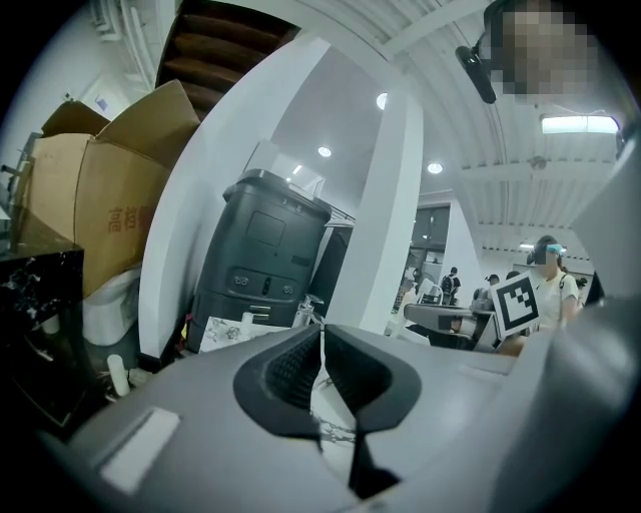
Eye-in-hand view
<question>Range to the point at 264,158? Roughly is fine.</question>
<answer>145 cm.</answer>
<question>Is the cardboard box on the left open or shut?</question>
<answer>Open at the top</answer>
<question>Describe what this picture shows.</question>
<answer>A wide-angle view from a gripper shows an indoor space with a cardboard box, a large dark grey container, white pillars and several people in the background on the right.</answer>
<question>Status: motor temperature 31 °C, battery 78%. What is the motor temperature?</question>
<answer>The motor temperature is 31 °C.</answer>
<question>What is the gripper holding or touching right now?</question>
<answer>The gripper does not appear to be holding anything.</answer>
